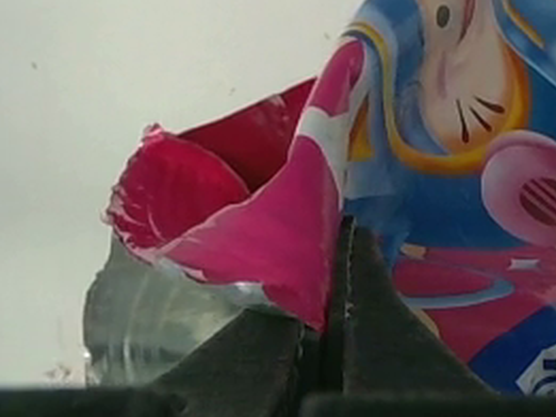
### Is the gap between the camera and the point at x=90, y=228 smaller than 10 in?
no

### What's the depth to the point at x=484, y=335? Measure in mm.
170 mm

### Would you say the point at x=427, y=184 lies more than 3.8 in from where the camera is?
yes

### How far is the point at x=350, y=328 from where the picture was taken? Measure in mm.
97 mm

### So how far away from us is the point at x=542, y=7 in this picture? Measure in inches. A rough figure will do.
9 in

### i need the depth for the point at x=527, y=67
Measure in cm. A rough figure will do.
22 cm

